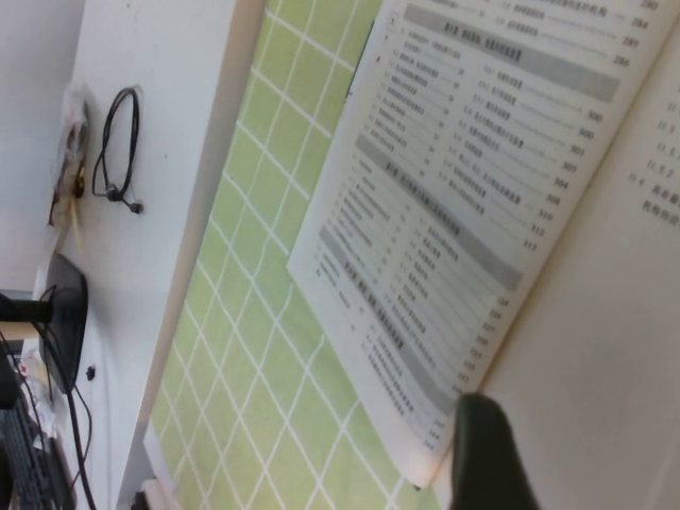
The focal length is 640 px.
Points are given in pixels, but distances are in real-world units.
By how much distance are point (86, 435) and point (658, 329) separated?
0.599 metres

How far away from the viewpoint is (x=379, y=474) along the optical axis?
29.2cm

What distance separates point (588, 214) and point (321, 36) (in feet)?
0.656

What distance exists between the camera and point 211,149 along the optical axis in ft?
1.503

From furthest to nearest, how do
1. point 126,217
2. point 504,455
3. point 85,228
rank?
point 85,228 → point 126,217 → point 504,455

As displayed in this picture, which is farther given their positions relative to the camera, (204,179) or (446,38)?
(204,179)

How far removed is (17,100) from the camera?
2.562ft

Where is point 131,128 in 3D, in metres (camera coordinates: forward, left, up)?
(0.593, 0.189, 0.129)

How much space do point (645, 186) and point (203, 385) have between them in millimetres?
336

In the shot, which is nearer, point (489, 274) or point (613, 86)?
point (613, 86)

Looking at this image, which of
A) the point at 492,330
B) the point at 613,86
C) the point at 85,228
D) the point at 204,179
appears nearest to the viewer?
the point at 613,86

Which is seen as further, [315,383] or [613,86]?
[315,383]

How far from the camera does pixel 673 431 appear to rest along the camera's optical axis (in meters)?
0.181

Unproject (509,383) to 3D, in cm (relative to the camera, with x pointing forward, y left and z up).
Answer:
(22.9, -6.1, -4.0)

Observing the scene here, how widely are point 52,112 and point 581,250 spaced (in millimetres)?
762

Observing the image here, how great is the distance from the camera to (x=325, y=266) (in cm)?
32.8

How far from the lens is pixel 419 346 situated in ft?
0.848

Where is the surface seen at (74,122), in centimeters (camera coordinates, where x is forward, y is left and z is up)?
(69.4, 28.0, 15.6)

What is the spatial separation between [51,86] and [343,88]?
59.8cm

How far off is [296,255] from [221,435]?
0.146 meters

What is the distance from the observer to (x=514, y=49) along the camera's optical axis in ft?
0.762

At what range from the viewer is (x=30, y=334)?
2.352 ft

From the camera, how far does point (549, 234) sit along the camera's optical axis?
0.213 m
